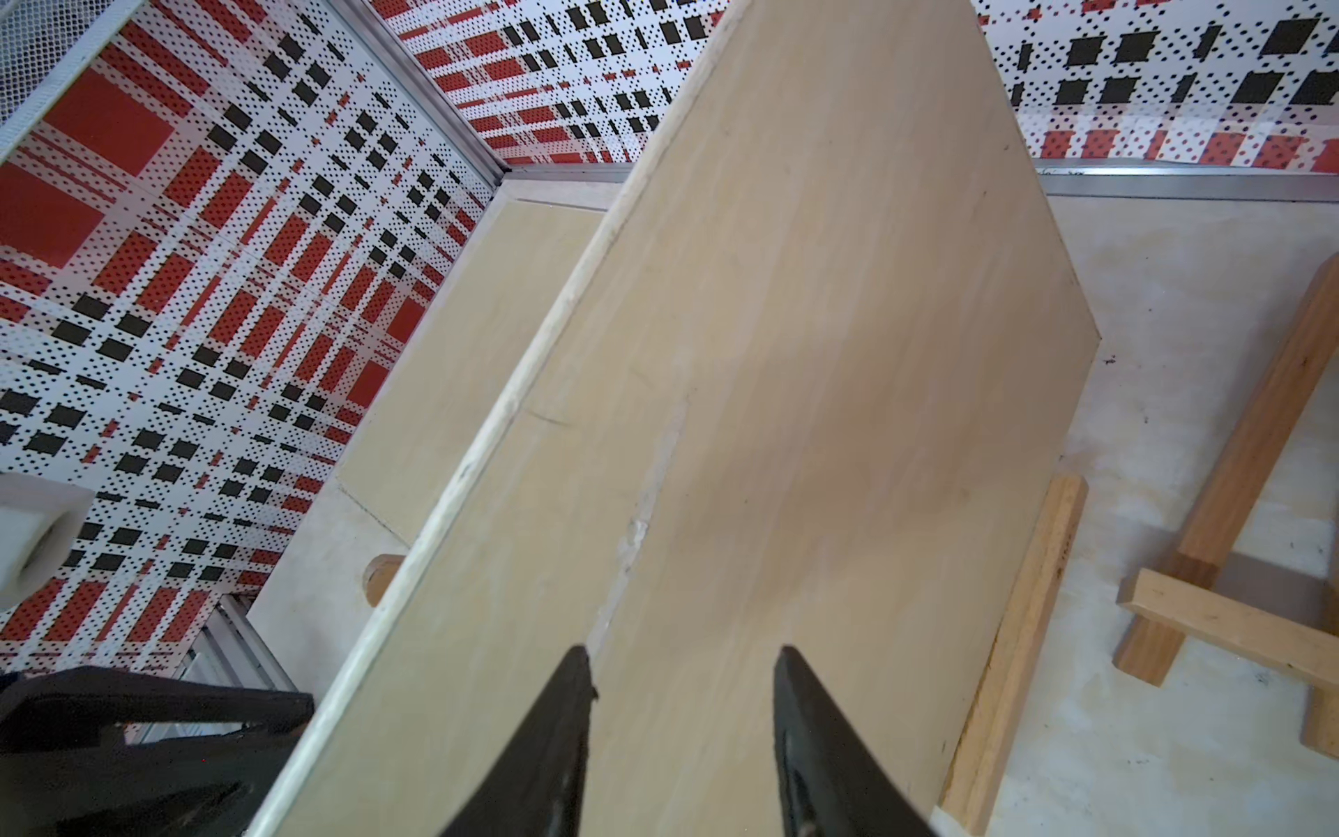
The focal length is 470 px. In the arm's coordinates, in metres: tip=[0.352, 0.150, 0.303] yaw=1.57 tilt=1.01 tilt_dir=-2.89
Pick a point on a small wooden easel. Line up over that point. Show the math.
Small wooden easel: at (1174, 600)
Where the gripper would land: (763, 682)
Error right in the image ≈ 0.188 m
Error up in the image ≈ 0.037 m
Image right, in the arm's axes = (cos(yaw), sin(yaw)) = (cos(1.57), sin(1.57)) = (0.001, 1.000)
Image up, in the arm's axes = (-sin(yaw), cos(yaw)) = (-1.000, 0.001)
Move = error right × image right + error up × image up = 0.188 × (0.001, 1.000) + 0.037 × (-1.000, 0.001) = (-0.037, 0.188) m
Goal = tip + move = (0.352, 0.150) + (-0.037, 0.188) = (0.315, 0.338) m
Length of the move = √((-0.037)² + 0.188²) = 0.192 m
Already lined up (within 0.02 m)? 0.192 ≥ 0.02, so no
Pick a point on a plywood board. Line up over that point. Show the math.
Plywood board: at (760, 460)
Where the gripper would land: (763, 682)
Error right in the image ≈ 0.013 m
Error up in the image ≈ 0.060 m
Image right, in the arm's axes = (cos(yaw), sin(yaw)) = (cos(1.57), sin(1.57)) = (0.001, 1.000)
Image up, in the arm's axes = (-sin(yaw), cos(yaw)) = (-1.000, 0.001)
Move = error right × image right + error up × image up = 0.013 × (0.001, 1.000) + 0.060 × (-1.000, 0.001) = (-0.060, 0.013) m
Goal = tip + move = (0.352, 0.150) + (-0.060, 0.013) = (0.292, 0.163) m
Length of the move = √((-0.060)² + 0.013²) = 0.061 m
Already lined up (within 0.02 m)? 0.061 ≥ 0.02, so no
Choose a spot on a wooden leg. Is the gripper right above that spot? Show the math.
Wooden leg: at (1146, 655)
Where the gripper would land: (763, 682)
Error right in the image ≈ 0.179 m
Error up in the image ≈ 0.014 m
Image right, in the arm's axes = (cos(yaw), sin(yaw)) = (cos(1.57), sin(1.57)) = (0.001, 1.000)
Image up, in the arm's axes = (-sin(yaw), cos(yaw)) = (-1.000, 0.001)
Move = error right × image right + error up × image up = 0.179 × (0.001, 1.000) + 0.014 × (-1.000, 0.001) = (-0.014, 0.179) m
Goal = tip + move = (0.352, 0.150) + (-0.014, 0.179) = (0.338, 0.329) m
Length of the move = √((-0.014)² + 0.179²) = 0.180 m
Lined up (within 0.02 m)? 0.180 ≥ 0.02, so no
